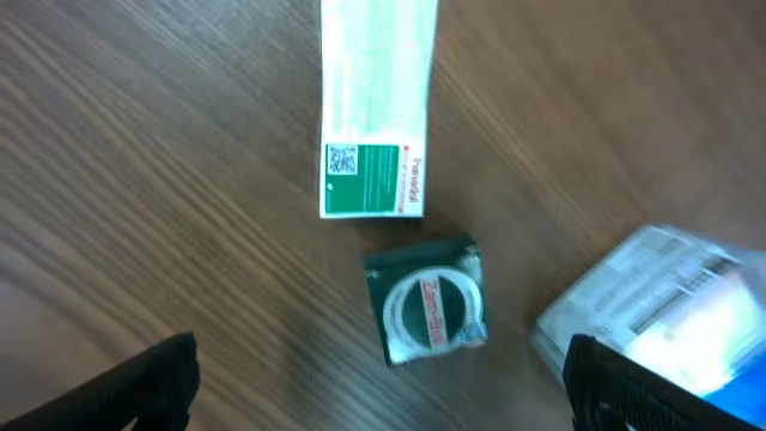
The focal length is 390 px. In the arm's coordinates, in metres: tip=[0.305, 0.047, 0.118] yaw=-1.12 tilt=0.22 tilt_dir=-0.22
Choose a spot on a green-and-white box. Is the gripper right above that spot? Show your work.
Green-and-white box: pixel (378, 31)
Going straight down, the gripper lands at: (351, 213)
Gap right in the image ≈ 0.010 m
Gap up in the image ≈ 0.088 m
Image right, in the arm's axes = (cos(yaw), sin(yaw)) = (cos(-1.12), sin(-1.12)) = (0.436, -0.900)
Image up, in the arm's axes = (-sin(yaw), cos(yaw)) = (0.900, 0.436)
Move = gap right × image right + gap up × image up = 0.010 × (0.436, -0.900) + 0.088 × (0.900, 0.436) = (0.084, 0.029) m
Target = tip + move = (0.305, 0.047) + (0.084, 0.029) = (0.389, 0.076) m
Distance to move = √(0.084² + 0.029²) = 0.089 m
Lined up (within 0.02 m)? 0.089 ≥ 0.02, so no
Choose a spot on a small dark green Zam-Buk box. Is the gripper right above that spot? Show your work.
Small dark green Zam-Buk box: pixel (424, 277)
Going straight down, the gripper lands at: (351, 213)
Gap right in the image ≈ 0.036 m
Gap up in the image ≈ -0.027 m
Image right, in the arm's axes = (cos(yaw), sin(yaw)) = (cos(-1.12), sin(-1.12)) = (0.436, -0.900)
Image up, in the arm's axes = (-sin(yaw), cos(yaw)) = (0.900, 0.436)
Move = gap right × image right + gap up × image up = 0.036 × (0.436, -0.900) + (-0.027) × (0.900, 0.436) = (-0.009, -0.044) m
Target = tip + move = (0.305, 0.047) + (-0.009, -0.044) = (0.296, 0.003) m
Distance to move = √((-0.009)² + (-0.044)²) = 0.045 m
Lined up (within 0.02 m)? 0.045 ≥ 0.02, so no
